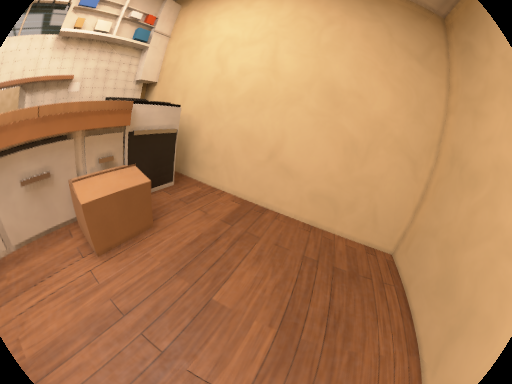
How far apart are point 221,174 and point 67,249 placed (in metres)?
1.759

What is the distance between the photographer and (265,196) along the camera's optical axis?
1921 mm

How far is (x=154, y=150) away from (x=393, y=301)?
2497 mm

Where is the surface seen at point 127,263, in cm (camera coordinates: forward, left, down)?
(82.0, 78.4, 43.6)

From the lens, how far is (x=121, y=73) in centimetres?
159.7

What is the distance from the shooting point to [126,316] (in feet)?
1.750

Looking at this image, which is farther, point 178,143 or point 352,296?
point 178,143

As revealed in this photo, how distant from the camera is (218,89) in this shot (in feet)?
5.827

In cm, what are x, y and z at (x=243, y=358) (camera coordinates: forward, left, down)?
(53.1, 5.5, 73.0)

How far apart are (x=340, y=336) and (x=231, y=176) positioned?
182.9 cm

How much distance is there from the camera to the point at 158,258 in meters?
0.951

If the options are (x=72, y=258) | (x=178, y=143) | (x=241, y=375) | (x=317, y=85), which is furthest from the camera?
(x=178, y=143)

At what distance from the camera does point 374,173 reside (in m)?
1.404

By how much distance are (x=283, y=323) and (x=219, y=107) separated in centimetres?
206.1

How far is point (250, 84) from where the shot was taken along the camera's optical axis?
64.03 inches

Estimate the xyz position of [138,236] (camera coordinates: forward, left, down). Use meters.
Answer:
(1.058, 0.850, 0.322)

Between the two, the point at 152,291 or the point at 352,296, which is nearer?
the point at 152,291

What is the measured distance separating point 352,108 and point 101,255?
7.454 ft

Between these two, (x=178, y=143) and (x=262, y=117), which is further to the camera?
(x=178, y=143)

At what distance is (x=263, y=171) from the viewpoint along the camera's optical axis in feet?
6.068

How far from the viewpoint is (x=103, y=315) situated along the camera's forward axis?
1.542ft

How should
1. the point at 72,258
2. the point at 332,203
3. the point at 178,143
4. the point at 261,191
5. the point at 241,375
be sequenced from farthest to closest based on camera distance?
the point at 178,143 → the point at 261,191 → the point at 332,203 → the point at 72,258 → the point at 241,375

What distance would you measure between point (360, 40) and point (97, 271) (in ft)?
9.081
